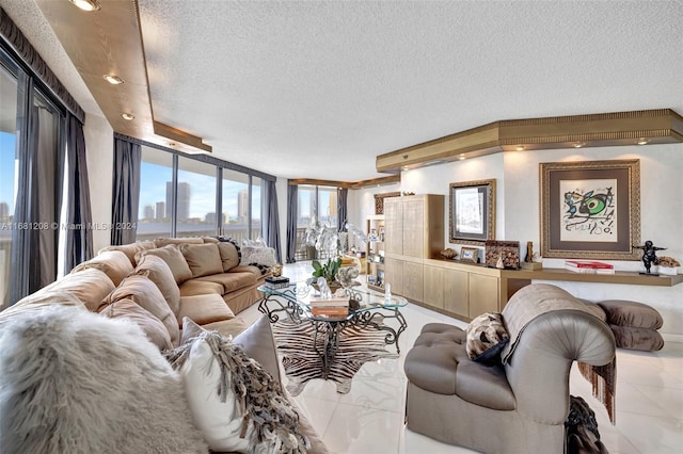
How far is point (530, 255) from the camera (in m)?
3.514
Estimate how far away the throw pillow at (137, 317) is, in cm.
140.8
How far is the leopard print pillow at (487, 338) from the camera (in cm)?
173.1
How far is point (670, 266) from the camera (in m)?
3.066
